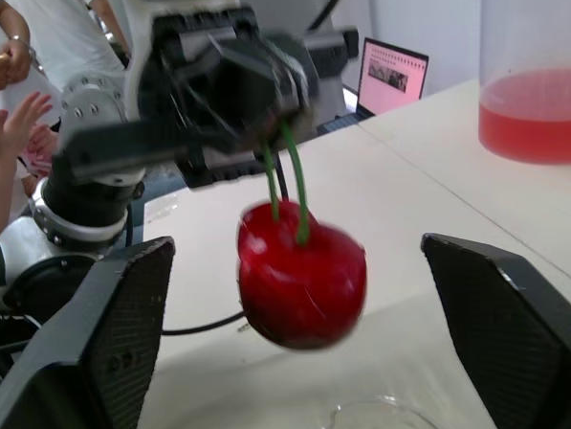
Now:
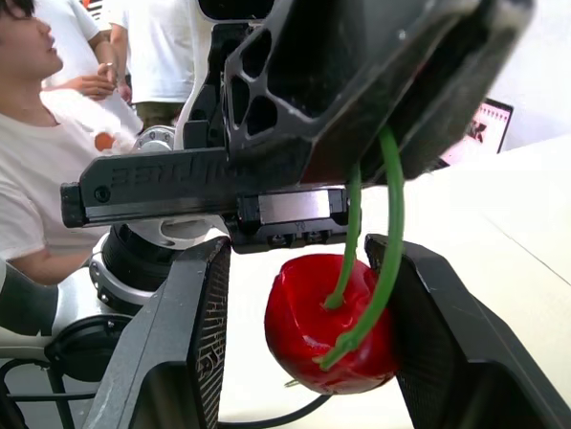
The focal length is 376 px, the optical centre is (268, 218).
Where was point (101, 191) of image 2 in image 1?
moved
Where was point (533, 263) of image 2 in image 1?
[444, 188]
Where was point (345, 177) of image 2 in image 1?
moved
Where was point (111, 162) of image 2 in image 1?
moved
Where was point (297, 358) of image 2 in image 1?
moved
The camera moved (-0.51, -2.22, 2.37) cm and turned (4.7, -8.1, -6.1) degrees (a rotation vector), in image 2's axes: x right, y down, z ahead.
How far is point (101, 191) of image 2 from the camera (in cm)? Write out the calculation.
Match in image 1: it moved, so can't triangulate
Depth ≈ 9.5 cm
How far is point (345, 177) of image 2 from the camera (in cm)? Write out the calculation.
Match in image 1: it moved, so can't triangulate
Depth ≈ 7.1 cm
